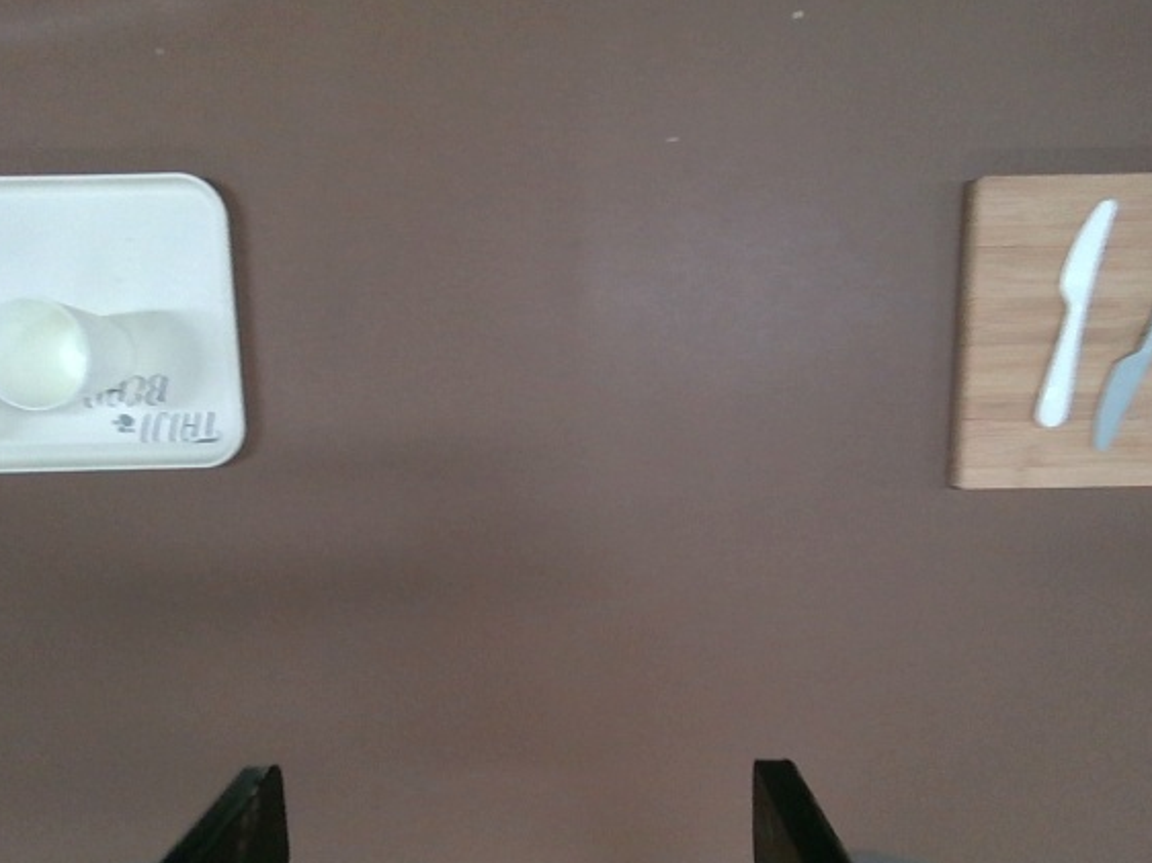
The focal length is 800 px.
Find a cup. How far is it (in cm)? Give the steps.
Location: (29, 353)
Endpoints: (53, 302), (53, 408)
Size in pixels = 408 - 302 = 106 px
True size ≈ 7.6 cm
Depth = focal length × true size / size in pixels = 800 × 7.6 / 106 = 57.4 cm
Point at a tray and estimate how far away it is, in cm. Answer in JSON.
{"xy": [150, 259], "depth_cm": 60.0}
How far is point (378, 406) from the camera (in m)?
0.62
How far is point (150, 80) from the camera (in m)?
0.58
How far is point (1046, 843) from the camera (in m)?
0.69
